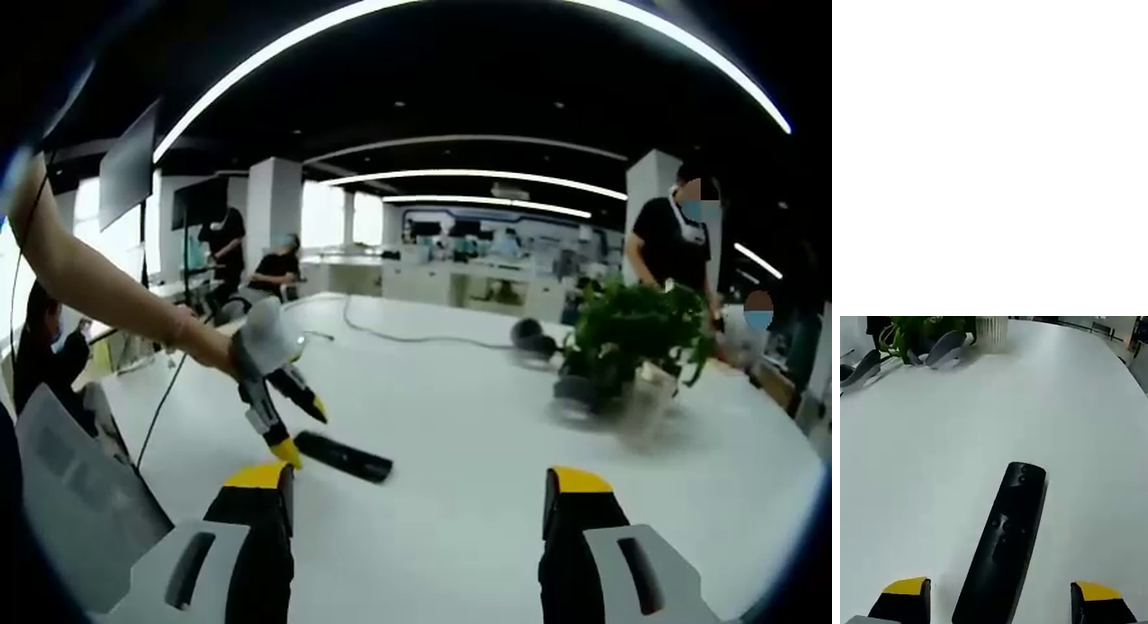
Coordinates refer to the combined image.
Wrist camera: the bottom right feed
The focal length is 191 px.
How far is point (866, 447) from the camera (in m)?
0.212
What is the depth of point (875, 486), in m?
0.177
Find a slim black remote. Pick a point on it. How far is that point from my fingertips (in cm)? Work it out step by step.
Where the fingertips would meet: pixel (1000, 561), depth ≈ 12.4 cm
Slim black remote: pixel (1001, 548), depth ≈ 13.5 cm
Ahead = object depth - fingertip depth = 13.5 - 12.4 = 1.1 cm
Right of the fingertips ≈ 0.1 cm
Down from the fingertips ≈ -0.6 cm
Straight-line distance = √(ahead² + right² + down²) = √(1.1² + 0.1² + (-0.6)²) = 1.3 cm
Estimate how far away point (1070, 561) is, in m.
0.141
